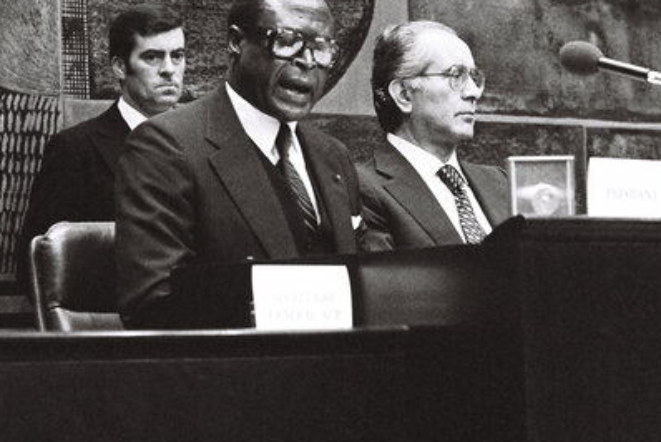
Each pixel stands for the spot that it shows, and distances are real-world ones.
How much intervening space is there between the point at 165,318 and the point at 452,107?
210 cm

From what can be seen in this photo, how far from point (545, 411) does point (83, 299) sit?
246 cm

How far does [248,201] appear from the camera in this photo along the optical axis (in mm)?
6546

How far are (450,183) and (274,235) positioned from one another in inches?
57.2

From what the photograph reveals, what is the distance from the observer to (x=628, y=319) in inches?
183

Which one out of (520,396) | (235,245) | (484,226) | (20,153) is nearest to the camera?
(520,396)

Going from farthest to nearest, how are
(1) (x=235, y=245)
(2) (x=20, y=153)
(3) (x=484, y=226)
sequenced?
(2) (x=20, y=153)
(3) (x=484, y=226)
(1) (x=235, y=245)

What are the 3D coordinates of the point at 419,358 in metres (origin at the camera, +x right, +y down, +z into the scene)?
(0.12, 0.19, 4.97)

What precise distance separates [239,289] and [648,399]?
78 cm

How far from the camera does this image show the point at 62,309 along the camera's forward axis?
6.75 meters

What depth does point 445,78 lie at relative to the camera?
8.08 metres

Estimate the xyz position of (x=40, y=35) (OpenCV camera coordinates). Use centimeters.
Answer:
(-78, -50, 977)

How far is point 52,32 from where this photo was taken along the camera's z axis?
9804mm

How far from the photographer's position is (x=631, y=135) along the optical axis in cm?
1205

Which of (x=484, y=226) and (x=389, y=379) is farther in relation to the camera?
(x=484, y=226)

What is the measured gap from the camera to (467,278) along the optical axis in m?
4.78

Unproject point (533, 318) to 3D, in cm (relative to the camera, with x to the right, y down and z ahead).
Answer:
(25, 12, 452)

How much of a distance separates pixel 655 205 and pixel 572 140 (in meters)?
6.60

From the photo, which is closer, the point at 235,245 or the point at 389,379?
the point at 389,379

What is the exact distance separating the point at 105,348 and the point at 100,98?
5327 millimetres

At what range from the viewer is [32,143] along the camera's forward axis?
9707 millimetres

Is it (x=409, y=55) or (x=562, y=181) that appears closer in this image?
(x=562, y=181)

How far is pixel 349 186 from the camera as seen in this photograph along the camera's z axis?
278 inches
